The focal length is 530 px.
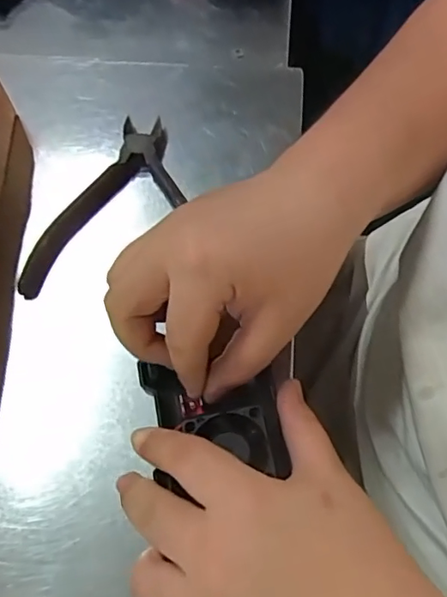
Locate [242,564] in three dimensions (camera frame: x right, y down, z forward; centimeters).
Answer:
(0.8, 9.7, 19.0)

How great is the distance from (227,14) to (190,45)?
0.06 meters

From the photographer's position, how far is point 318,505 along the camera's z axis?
0.21 m

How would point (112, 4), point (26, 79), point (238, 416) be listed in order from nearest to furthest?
1. point (238, 416)
2. point (26, 79)
3. point (112, 4)

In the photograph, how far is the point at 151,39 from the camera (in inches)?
17.31

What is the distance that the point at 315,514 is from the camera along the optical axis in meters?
0.20

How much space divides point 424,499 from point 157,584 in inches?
7.18

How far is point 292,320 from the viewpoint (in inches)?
9.97

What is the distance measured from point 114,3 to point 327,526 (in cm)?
46.2

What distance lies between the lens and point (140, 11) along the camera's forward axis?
469 millimetres

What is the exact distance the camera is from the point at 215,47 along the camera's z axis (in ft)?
1.41

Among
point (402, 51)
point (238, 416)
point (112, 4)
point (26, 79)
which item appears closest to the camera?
point (238, 416)

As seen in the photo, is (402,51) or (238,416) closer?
(238,416)

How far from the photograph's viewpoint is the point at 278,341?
25.5cm

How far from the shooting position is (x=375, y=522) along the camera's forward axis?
8.43 inches

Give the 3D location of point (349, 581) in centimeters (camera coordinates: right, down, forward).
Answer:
(4.9, 10.8, 19.5)

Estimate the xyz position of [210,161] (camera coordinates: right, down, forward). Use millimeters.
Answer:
(-7, -97, 383)

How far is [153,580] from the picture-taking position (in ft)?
0.71

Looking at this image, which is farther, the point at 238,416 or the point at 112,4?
the point at 112,4

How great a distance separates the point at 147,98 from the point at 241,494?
12.40 inches

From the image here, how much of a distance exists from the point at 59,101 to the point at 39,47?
0.05 m
